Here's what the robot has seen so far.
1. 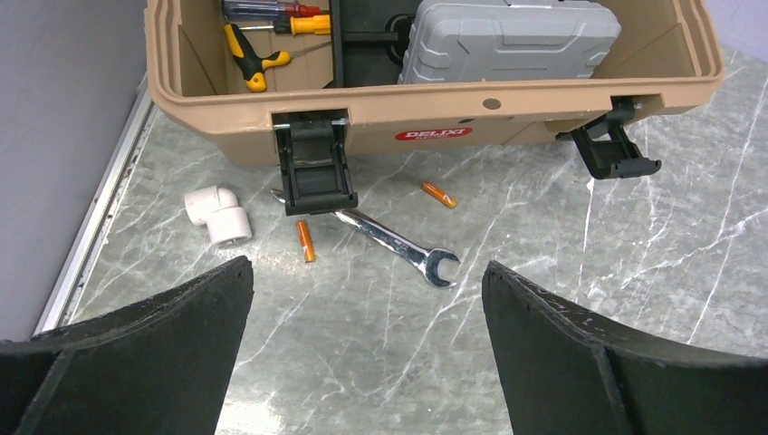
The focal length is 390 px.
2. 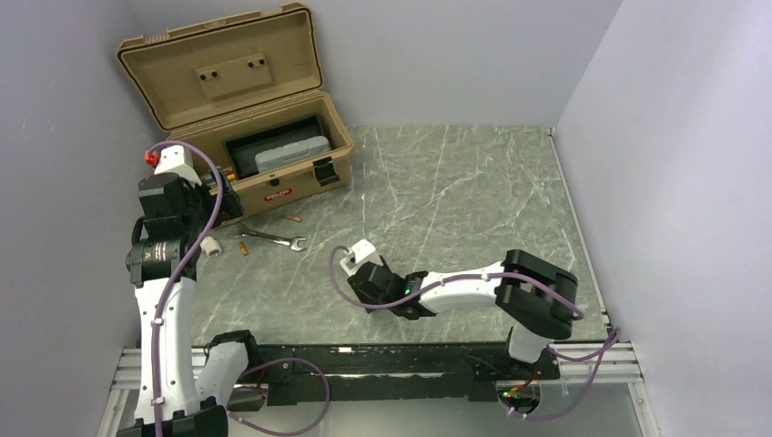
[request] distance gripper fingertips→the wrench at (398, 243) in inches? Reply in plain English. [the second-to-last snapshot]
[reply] The fingertips are 10.8 in from the wrench at (398, 243).
